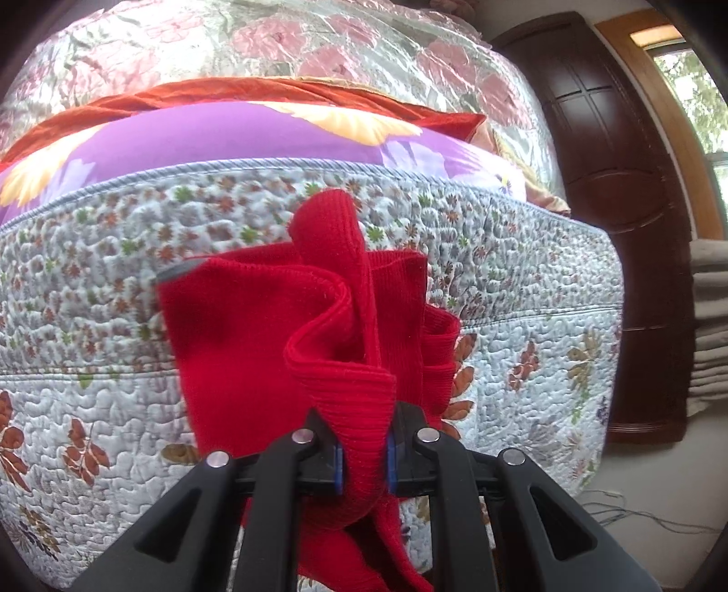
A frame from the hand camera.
sensor-to-spot at (278,200) distance = 185 mm.
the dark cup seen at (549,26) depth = No dark cup in this image.
estimated depth of the purple pillow seen at (228,137) = 167 mm.
farther item, the spot at (174,160) vs the spot at (427,104) = The spot at (427,104).
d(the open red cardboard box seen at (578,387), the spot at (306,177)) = Not in frame.
